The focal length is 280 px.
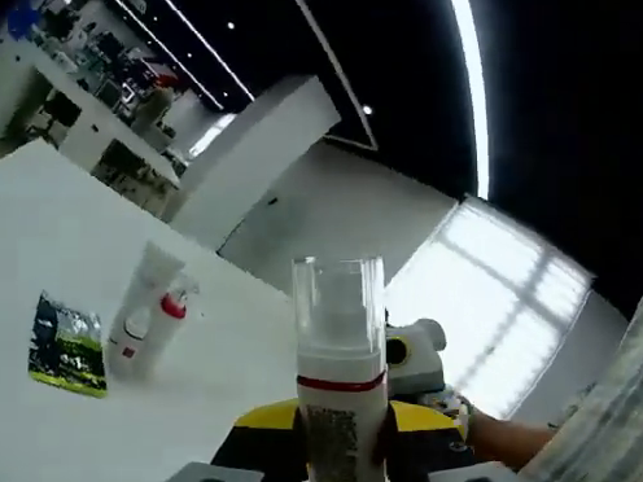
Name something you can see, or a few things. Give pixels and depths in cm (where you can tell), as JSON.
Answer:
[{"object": "white worktop", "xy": [30, 441]}, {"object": "tubes", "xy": [145, 318], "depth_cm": 28.0}]

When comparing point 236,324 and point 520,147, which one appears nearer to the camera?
point 236,324

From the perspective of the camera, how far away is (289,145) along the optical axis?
2.89 meters

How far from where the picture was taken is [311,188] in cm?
366.0

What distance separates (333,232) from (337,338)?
3.09 meters

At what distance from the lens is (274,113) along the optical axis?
2.58 metres

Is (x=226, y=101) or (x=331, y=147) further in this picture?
(x=226, y=101)

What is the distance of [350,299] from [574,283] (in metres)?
3.01

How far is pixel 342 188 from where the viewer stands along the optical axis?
3462 millimetres

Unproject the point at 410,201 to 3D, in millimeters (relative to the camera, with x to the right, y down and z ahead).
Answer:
(997, -466, 2983)

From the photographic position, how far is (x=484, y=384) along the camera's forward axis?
1.81 m

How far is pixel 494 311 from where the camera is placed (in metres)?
2.08

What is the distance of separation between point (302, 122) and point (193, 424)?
116.90 inches

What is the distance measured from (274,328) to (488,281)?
2174 mm

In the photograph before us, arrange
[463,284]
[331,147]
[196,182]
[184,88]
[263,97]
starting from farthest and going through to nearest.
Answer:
[184,88] > [331,147] > [263,97] > [196,182] > [463,284]

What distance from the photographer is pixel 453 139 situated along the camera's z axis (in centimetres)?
246.0

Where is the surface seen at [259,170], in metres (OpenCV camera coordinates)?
(-0.662, -0.766, 2.831)

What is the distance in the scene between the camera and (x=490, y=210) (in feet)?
8.40
